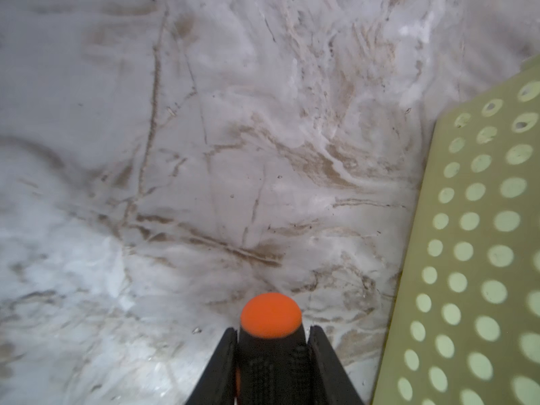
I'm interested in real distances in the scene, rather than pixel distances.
**Kindly provide the distance between the spot at column 33, row 135 and the spot at column 514, row 272. Use a full sentence.**
distance from the spot at column 33, row 135 to the spot at column 514, row 272 is roughly 21.3 cm

**I'd like the distance from the camera to the spot at column 33, row 135. Use a full sentence.**
In this image, the depth of the spot at column 33, row 135 is roughly 10.5 cm.

**What's the distance from my viewpoint to the spot at column 70, row 96? Use a full sentence.**
From the lens, the spot at column 70, row 96 is about 10.9 cm away.

**How far from the spot at column 70, row 96 is the spot at column 458, row 74? Use a full sentence.**
The spot at column 70, row 96 lies at a distance from the spot at column 458, row 74 of about 23.9 cm.

**In this photo, does the spot at column 272, row 375 lie less than 4 cm from the point the shot was taken from? Reply YES or NO.**
NO.

